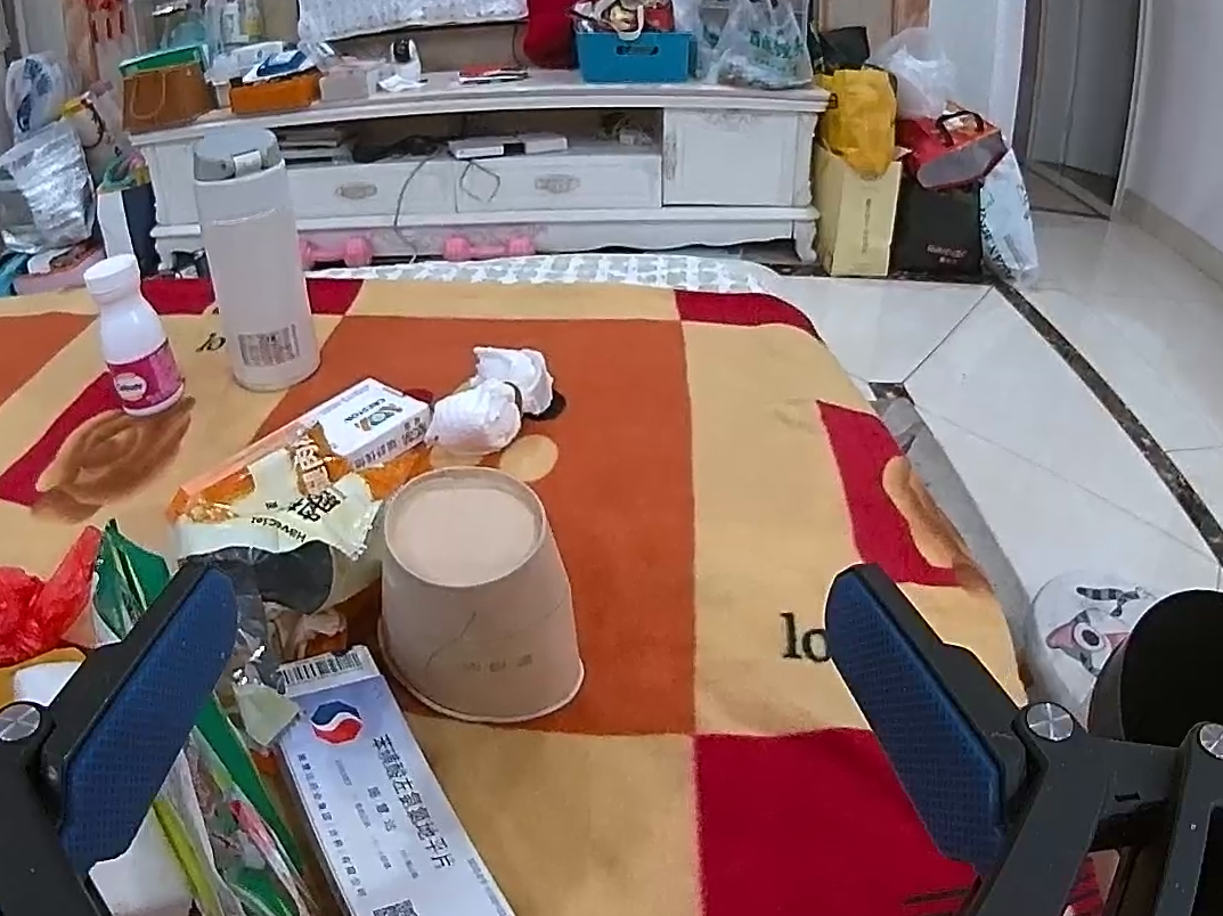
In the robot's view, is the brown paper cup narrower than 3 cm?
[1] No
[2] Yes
1
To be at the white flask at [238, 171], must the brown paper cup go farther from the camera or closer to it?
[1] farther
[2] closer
1
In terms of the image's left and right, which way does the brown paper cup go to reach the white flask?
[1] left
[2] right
1
